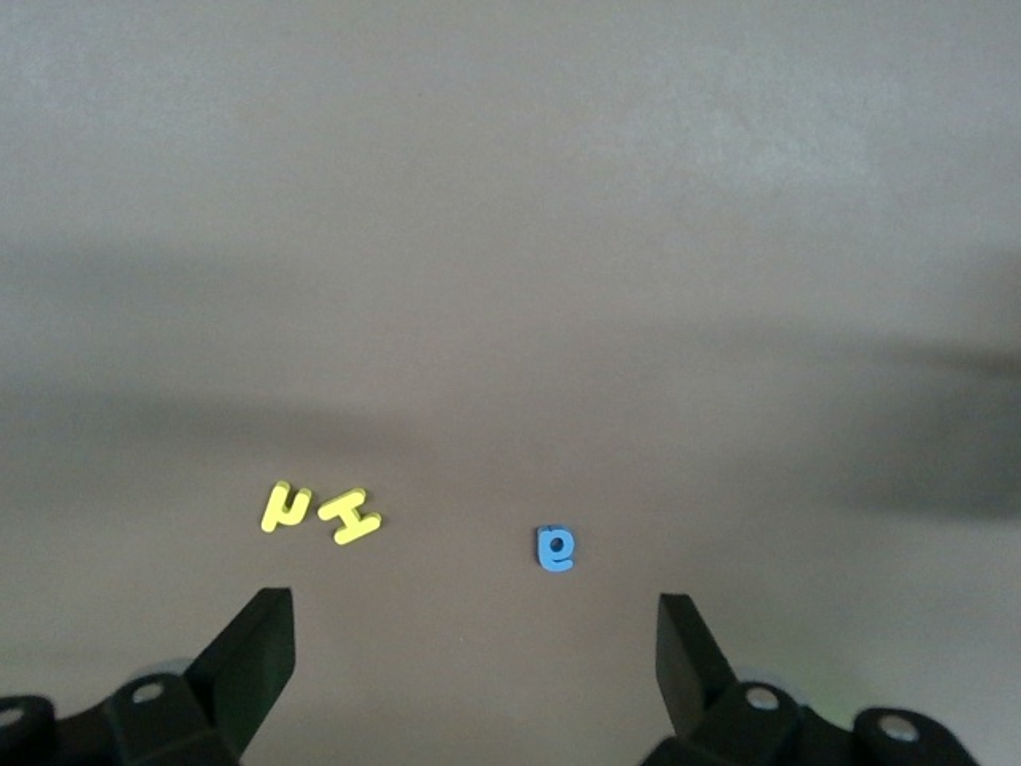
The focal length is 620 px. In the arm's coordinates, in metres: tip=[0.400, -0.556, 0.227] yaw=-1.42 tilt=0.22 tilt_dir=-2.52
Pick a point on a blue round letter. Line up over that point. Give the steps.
Blue round letter: at (554, 549)
Going straight down, the gripper lands at: (459, 385)
Gap right in the picture ≈ 0.059 m
Gap up in the picture ≈ -0.119 m
Picture right, in the arm's axes = (cos(yaw), sin(yaw)) = (cos(-1.42), sin(-1.42)) = (0.150, -0.989)
Picture up, in the arm's axes = (-sin(yaw), cos(yaw)) = (0.989, 0.150)
Move = gap right × picture right + gap up × picture up = 0.059 × (0.150, -0.989) + (-0.119) × (0.989, 0.150) = (-0.109, -0.076) m
Target = tip + move = (0.400, -0.556) + (-0.109, -0.076) = (0.291, -0.632) m
Length of the move = √((-0.109)² + (-0.076)²) = 0.133 m
Lined up already (within 0.02 m)? 0.133 ≥ 0.02, so no
